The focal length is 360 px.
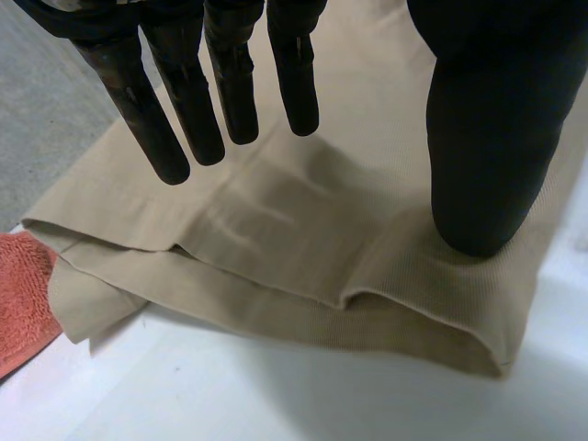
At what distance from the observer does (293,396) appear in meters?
0.13

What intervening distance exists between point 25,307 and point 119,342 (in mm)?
77

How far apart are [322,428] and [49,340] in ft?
0.63

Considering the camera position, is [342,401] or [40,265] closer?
[342,401]

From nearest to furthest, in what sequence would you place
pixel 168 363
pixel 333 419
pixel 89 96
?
pixel 333 419 < pixel 168 363 < pixel 89 96

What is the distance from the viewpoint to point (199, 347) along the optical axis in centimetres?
16.1

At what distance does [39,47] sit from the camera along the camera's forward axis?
0.54 meters

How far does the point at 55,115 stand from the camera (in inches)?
22.55

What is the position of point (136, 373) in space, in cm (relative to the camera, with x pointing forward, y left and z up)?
(16.7, 7.4, -7.0)

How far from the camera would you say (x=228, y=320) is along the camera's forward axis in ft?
0.53

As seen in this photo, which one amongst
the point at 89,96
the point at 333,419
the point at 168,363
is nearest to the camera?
the point at 333,419

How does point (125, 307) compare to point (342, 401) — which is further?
point (125, 307)

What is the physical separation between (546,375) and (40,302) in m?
0.26

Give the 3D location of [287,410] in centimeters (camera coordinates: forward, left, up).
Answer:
(12.7, 0.3, -6.6)

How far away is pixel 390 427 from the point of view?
4.41 inches

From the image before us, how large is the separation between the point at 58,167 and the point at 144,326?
0.53m

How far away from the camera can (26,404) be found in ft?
0.63

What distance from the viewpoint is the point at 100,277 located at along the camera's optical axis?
0.19 metres

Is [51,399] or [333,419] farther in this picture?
[51,399]

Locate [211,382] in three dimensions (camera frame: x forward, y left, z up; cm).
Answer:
(14.6, 3.4, -6.5)

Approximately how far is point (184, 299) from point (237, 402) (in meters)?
0.06

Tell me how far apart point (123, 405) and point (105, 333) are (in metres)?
0.06

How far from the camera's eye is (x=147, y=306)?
0.653 ft
